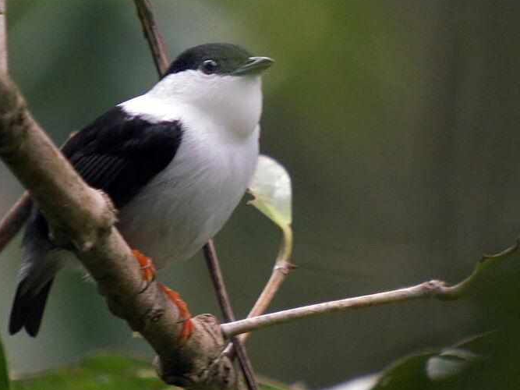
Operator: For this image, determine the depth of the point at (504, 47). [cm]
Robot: 31 centimeters
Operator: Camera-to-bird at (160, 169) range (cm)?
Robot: 32 centimeters
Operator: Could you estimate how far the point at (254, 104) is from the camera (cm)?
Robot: 34 centimeters
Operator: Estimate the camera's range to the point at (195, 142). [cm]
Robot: 32 centimeters
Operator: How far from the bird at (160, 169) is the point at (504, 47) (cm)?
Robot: 11 centimeters
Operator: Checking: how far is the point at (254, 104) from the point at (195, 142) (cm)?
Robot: 3 centimeters
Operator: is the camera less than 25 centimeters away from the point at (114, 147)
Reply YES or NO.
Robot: NO
